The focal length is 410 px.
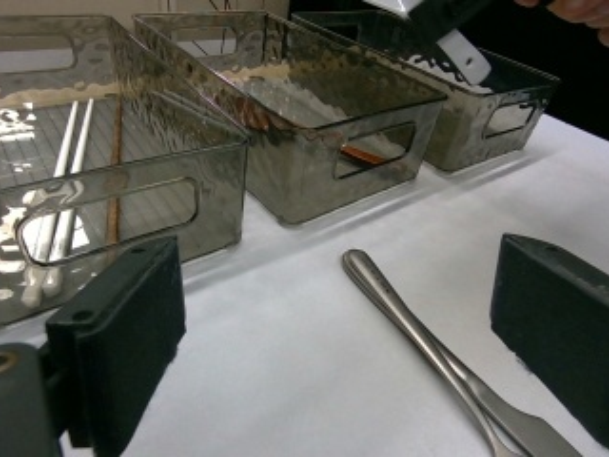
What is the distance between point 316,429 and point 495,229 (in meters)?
0.223

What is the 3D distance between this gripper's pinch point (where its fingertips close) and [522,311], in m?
0.046

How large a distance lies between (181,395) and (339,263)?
127 millimetres

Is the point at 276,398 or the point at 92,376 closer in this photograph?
the point at 92,376

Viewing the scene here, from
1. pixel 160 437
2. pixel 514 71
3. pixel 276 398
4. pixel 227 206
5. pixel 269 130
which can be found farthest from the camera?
pixel 514 71

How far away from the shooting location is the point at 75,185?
18.1 cm

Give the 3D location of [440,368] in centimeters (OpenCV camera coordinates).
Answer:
(7.1, 7.3, 21.5)

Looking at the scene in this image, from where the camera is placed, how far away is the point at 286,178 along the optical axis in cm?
26.9

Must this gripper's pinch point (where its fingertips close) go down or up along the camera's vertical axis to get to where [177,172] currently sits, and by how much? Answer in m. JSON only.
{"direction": "up", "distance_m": 0.036}

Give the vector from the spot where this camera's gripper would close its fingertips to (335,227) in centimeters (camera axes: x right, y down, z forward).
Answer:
(1.3, -0.8, 18.7)

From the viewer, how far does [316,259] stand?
27.2 centimetres

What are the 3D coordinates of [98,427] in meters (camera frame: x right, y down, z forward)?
(-0.033, 0.032, 0.066)

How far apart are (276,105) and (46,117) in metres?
0.220

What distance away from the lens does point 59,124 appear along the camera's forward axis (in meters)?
0.358

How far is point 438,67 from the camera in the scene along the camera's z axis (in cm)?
50.6

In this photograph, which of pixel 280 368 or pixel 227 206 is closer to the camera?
pixel 280 368

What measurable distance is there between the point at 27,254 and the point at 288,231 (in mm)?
155

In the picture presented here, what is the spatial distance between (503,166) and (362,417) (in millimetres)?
322

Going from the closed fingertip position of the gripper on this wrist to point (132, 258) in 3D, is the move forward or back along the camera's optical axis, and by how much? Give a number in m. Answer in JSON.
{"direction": "back", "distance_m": 0.027}

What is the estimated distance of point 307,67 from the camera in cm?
45.9

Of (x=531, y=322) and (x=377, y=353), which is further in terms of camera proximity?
(x=377, y=353)

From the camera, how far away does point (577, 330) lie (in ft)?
0.239

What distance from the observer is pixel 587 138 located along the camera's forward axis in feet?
1.684

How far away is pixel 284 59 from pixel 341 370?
0.389 meters

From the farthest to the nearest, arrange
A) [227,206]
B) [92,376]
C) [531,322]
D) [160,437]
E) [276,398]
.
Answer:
1. [227,206]
2. [276,398]
3. [160,437]
4. [531,322]
5. [92,376]

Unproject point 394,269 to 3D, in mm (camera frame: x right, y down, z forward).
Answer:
(60, 27, 275)

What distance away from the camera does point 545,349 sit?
0.080 m
